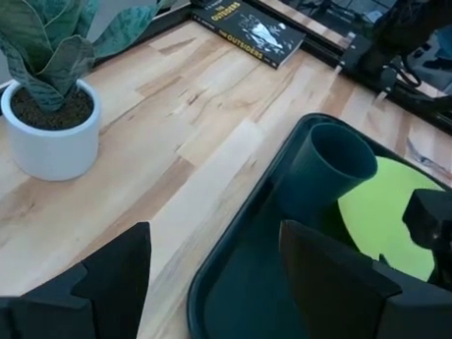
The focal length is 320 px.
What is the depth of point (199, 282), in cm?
30.1
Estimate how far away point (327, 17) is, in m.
2.591
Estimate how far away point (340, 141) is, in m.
0.375
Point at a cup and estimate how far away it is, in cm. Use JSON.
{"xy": [345, 160], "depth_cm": 37.9}
